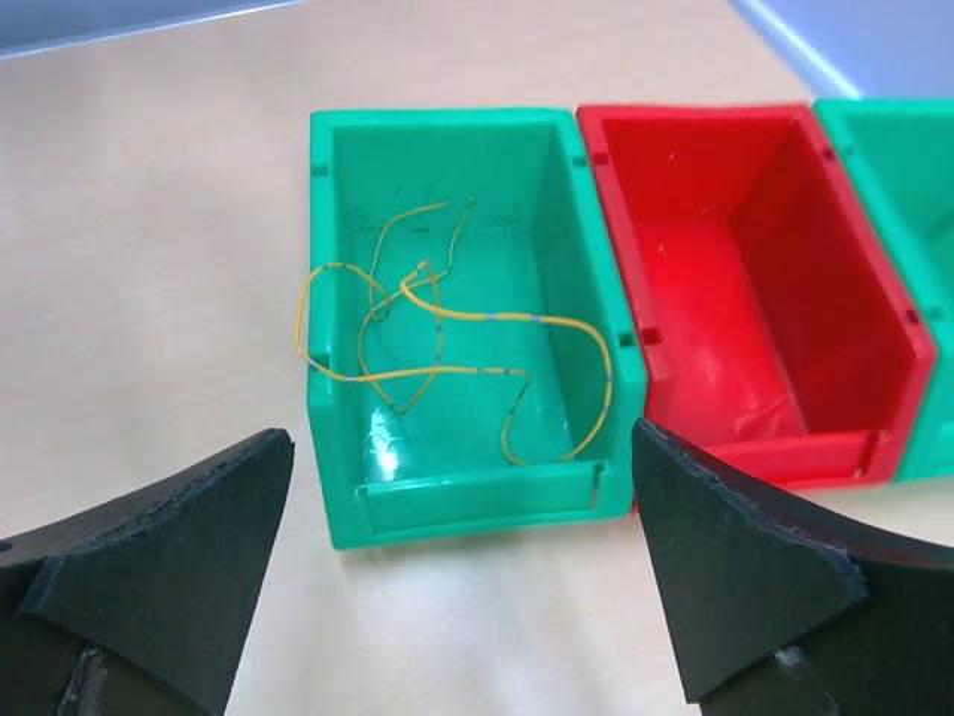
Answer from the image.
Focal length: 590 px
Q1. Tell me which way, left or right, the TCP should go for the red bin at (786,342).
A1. right

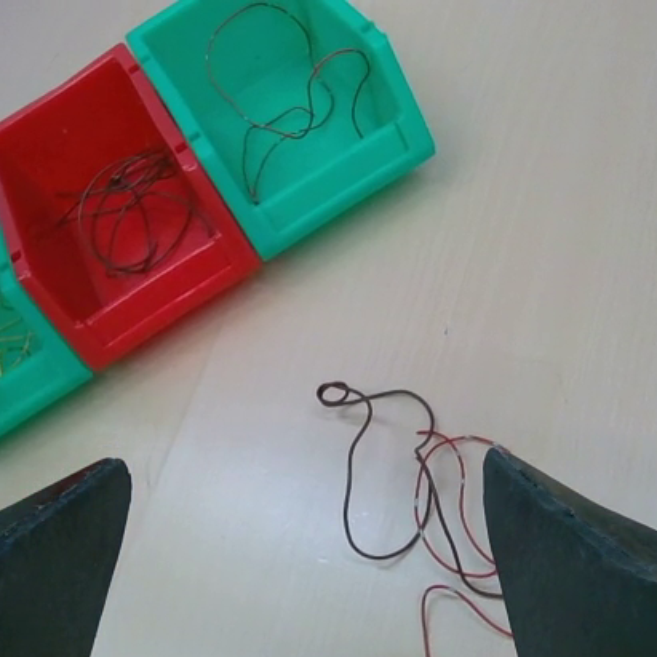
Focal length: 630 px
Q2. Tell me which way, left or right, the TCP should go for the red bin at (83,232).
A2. left

